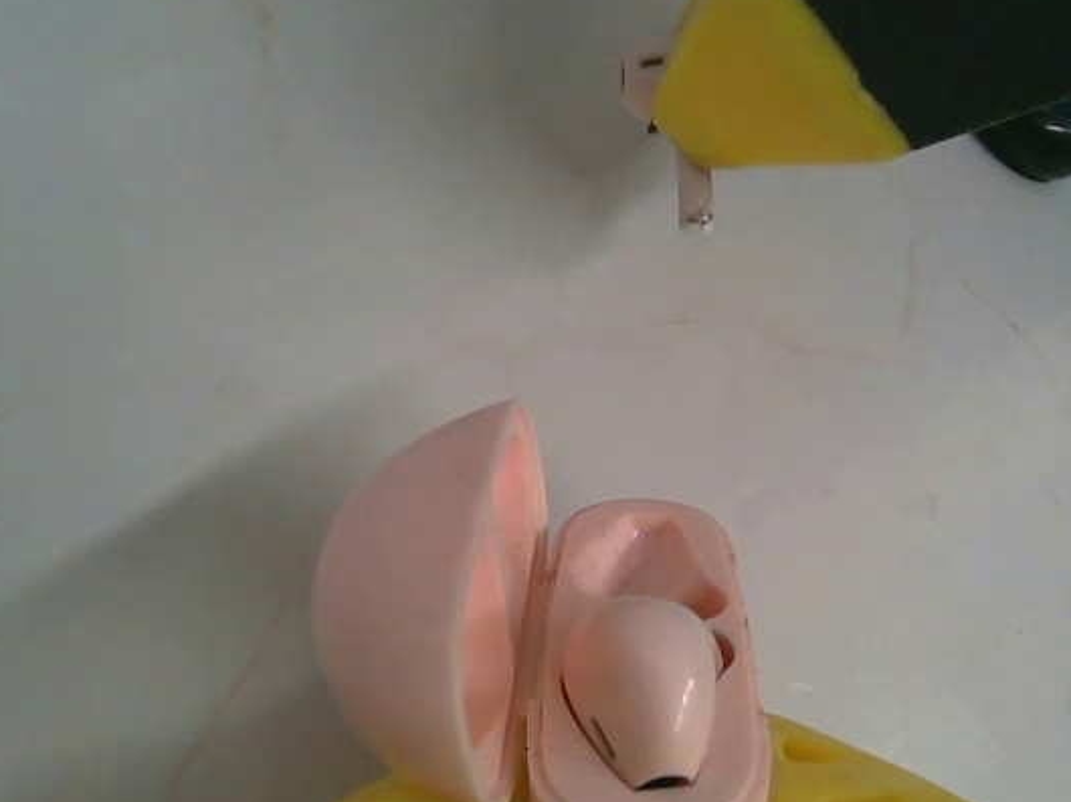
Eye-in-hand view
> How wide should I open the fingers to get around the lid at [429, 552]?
Around 2.0cm across.
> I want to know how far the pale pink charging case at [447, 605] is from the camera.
Roughly 5.9cm.
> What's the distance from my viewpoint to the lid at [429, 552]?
About 6.3cm from the camera.
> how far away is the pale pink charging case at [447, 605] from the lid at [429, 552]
Looks like 0.6cm.
